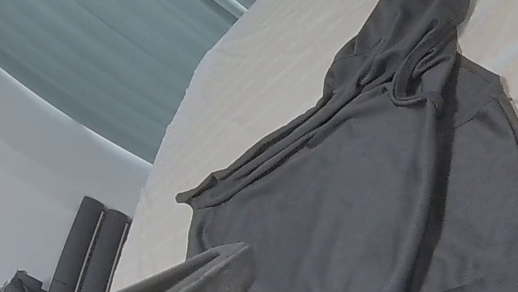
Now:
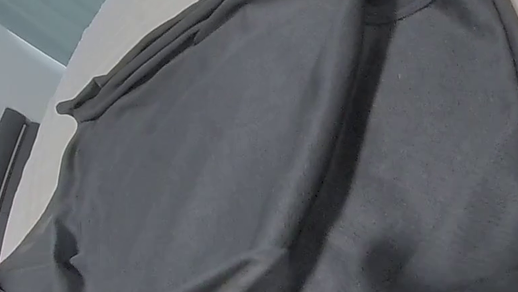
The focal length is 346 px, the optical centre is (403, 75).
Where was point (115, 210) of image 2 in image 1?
[264, 268]
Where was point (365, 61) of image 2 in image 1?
[440, 155]
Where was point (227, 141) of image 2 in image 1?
[358, 210]
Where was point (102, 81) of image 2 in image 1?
[222, 175]
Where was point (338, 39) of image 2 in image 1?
[425, 145]
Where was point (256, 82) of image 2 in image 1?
[371, 171]
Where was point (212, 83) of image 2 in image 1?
[336, 174]
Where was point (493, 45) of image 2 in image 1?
[508, 140]
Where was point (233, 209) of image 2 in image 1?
[371, 248]
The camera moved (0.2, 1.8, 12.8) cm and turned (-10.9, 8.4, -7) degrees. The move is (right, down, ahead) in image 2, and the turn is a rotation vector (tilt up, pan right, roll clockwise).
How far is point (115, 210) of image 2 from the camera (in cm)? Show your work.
In image 1: (264, 268)
Lens distortion: too large to triangulate
Depth ≈ 21.3 cm
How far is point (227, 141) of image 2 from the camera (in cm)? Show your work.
In image 1: (358, 210)
Lens distortion: too large to triangulate
Depth ≈ 17.9 cm
